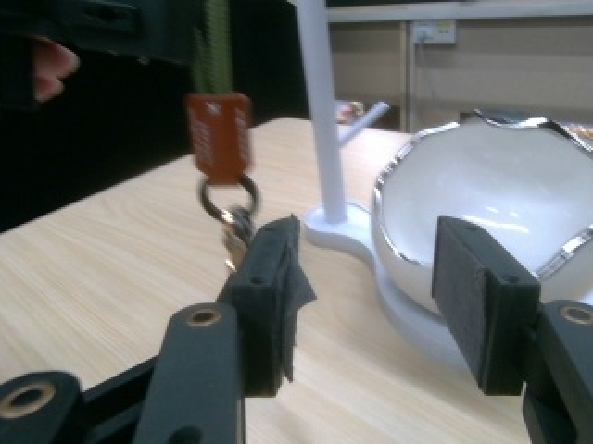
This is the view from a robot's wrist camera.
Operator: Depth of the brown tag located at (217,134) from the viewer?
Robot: 6.4 inches
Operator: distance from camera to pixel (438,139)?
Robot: 10.0 inches
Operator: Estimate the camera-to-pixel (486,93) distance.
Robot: 58.3 inches
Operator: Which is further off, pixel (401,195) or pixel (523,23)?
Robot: Pixel (523,23)
